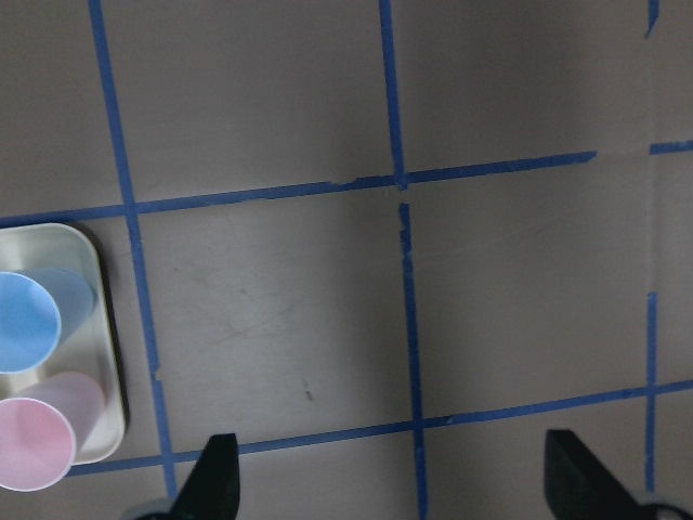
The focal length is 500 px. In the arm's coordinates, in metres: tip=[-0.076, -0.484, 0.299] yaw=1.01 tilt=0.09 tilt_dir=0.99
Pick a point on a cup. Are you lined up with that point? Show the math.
Cup: pixel (49, 419)
Where the gripper would land: (335, 286)
Gap right in the image ≈ -0.241 m
Gap up in the image ≈ -0.095 m
Image right, in the arm's axes = (cos(yaw), sin(yaw)) = (cos(1.01), sin(1.01)) = (0.532, 0.847)
Image up, in the arm's axes = (-sin(yaw), cos(yaw)) = (-0.847, 0.532)
Move = gap right × image right + gap up × image up = -0.241 × (0.532, 0.847) + (-0.095) × (-0.847, 0.532) = (-0.048, -0.255) m
New position = tip + move = (-0.076, -0.484) + (-0.048, -0.255) = (-0.124, -0.739) m
Distance to move = √((-0.048)² + (-0.255)²) = 0.259 m
Lined up (within 0.02 m)? 0.259 ≥ 0.02, so no
